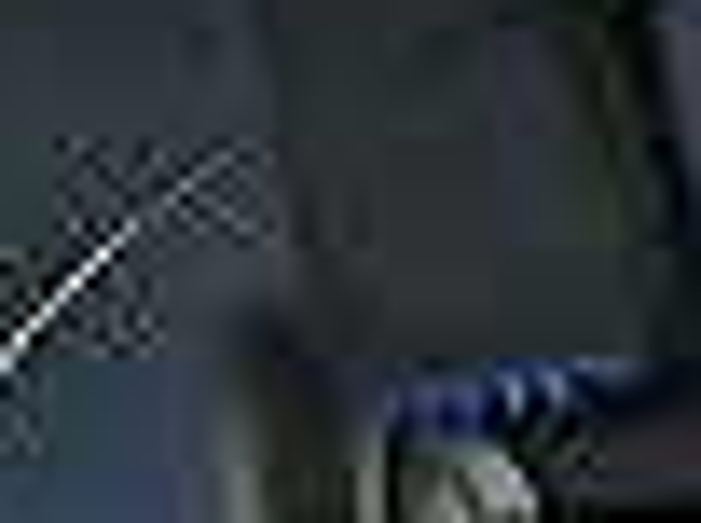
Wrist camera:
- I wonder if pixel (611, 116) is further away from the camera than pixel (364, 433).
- yes
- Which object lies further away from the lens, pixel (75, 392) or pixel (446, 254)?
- pixel (446, 254)
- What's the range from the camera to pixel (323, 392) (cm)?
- 43.3 cm
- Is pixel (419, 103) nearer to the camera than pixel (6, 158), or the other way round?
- pixel (6, 158)
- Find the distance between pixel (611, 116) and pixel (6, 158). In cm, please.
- 27.3 cm
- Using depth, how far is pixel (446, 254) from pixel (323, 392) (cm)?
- 10.8 cm
